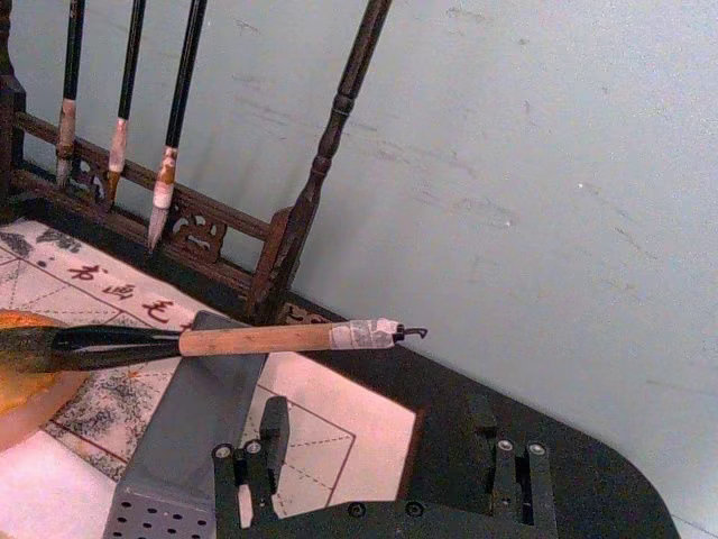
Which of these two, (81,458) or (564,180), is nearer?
(81,458)

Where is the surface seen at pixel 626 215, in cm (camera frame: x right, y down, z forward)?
(21.8, -4.4, 35.4)

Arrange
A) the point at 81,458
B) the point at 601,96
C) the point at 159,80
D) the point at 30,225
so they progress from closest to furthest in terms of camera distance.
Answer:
the point at 81,458 → the point at 601,96 → the point at 30,225 → the point at 159,80

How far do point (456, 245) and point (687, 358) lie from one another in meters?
0.223

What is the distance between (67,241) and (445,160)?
13.44 inches

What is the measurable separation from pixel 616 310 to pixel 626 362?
0.053m

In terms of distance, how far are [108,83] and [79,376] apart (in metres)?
0.321

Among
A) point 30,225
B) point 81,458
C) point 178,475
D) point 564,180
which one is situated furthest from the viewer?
point 30,225

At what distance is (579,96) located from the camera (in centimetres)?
33.4

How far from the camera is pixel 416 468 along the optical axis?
0.314 m

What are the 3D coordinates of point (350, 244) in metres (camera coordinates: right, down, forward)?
(-0.006, -0.025, 0.431)

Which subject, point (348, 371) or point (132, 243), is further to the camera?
point (132, 243)

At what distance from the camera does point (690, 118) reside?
32.0 centimetres

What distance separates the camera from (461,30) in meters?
0.340

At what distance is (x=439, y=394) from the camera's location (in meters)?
0.397

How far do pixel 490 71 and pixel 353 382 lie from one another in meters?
0.272

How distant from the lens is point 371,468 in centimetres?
29.7

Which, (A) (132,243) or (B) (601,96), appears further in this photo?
(A) (132,243)

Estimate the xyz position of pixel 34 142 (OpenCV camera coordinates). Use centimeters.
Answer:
(-35.8, -14.2, 48.6)

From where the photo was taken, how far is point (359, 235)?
0.425m

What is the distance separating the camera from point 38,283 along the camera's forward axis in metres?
0.338

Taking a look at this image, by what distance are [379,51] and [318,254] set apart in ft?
0.634

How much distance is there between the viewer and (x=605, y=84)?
1.072 ft
